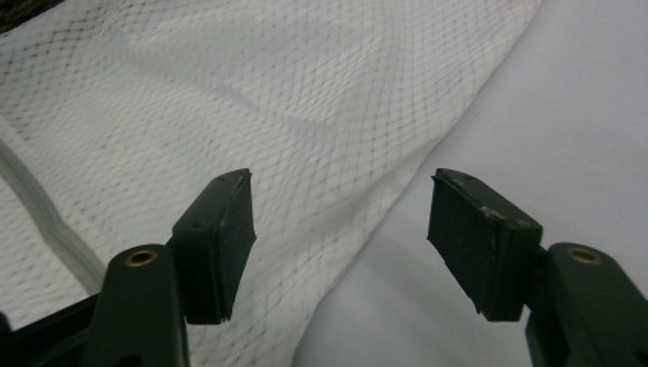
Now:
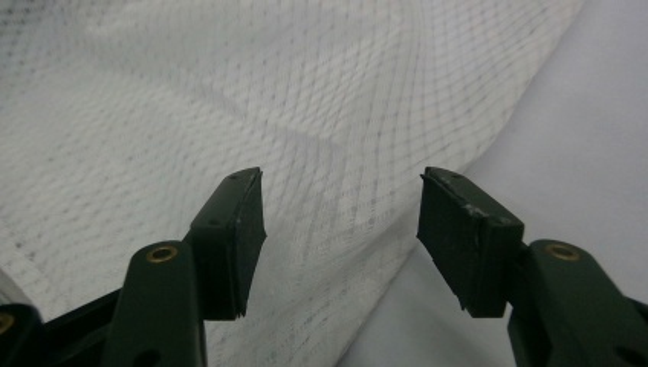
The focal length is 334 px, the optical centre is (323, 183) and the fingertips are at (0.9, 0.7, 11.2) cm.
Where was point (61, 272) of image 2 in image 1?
[116, 230]
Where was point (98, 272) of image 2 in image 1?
[144, 230]
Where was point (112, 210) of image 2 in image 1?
[153, 183]
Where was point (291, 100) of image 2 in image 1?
[295, 95]
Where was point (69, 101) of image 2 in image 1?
[115, 101]
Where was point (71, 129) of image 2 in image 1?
[117, 123]
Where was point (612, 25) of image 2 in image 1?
[558, 29]
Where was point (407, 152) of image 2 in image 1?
[386, 132]
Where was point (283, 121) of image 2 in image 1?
[289, 112]
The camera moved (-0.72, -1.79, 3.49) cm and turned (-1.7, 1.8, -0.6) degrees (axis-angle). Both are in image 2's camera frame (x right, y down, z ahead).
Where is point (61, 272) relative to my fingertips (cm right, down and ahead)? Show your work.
Same point in image 1: (116, 230)
Lens distortion: small
Without the rotation = (116, 230) rotated by (1.7, -1.8, 0.6) degrees = (102, 219)
Parallax in y = 219 - 272 = -53 px
Pixels from centre = 219 - 183 = 36 px
Depth = (focal length * move down - pixels from centre * move ahead) / parallax = (334 * (-1.79) - 36 * 3.49) / (-53) = (-597.86 - 125.64) / (-53) = -723.5 / (-53) = 13.7 cm
Right of the camera: about -10.9 cm
Down from the camera: about 3.7 cm
Offset = (right, down, depth) - fingertips = (-10.9, 3.7, 13.7) - (0.9, 0.7, 11.2) = (-11.8, 3.0, 2.5) cm
Between the fingers? no
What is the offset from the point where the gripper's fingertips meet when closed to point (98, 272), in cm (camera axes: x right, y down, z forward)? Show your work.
Same point in image 1: (144, 230)
Lens distortion: small
Without the rotation = (144, 230) rotated by (1.7, -1.8, 0.6) degrees = (131, 219)
Parallax in y = 219 - 272 = -53 px
Pixels from centre = 219 - 183 = 36 px
Depth = (focal length * move down - pixels from centre * move ahead) / parallax = (334 * (-1.79) - 36 * 3.49) / (-53) = (-597.86 - 125.64) / (-53) = -723.5 / (-53) = 13.7 cm
Right of the camera = (x - centre x) * depth / focal length = (98 - 323) * 13.7 / 334 = -9.2 cm
Down from the camera = (y - centre y) * depth / focal length = (272 - 183) * 13.7 / 334 = 3.7 cm
Offset = (right, down, depth) - fingertips = (-9.2, 3.7, 13.7) - (0.9, 0.7, 11.2) = (-10.1, 3.0, 2.5) cm
Between the fingers? no
